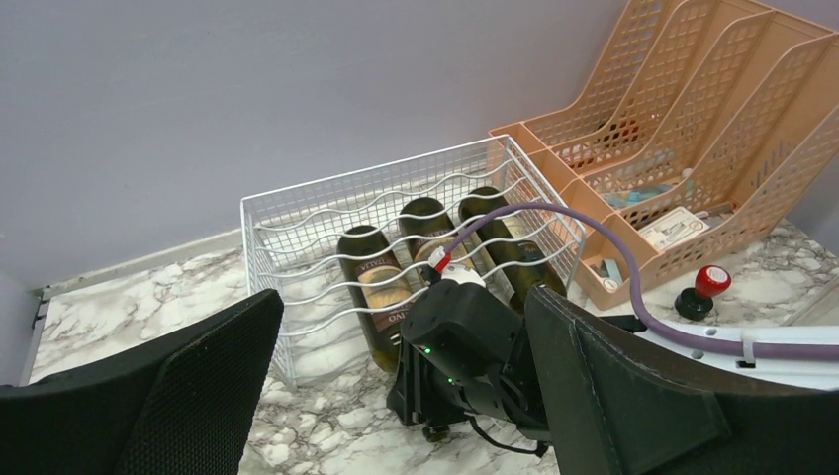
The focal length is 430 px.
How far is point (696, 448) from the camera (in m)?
0.06
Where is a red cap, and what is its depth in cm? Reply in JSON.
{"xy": [711, 277], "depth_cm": 51.7}
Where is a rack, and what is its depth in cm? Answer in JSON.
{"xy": [738, 74], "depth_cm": 60.8}
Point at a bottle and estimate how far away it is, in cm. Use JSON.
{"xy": [368, 271], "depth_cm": 53.9}
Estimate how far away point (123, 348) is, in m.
0.57
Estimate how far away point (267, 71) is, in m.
0.55
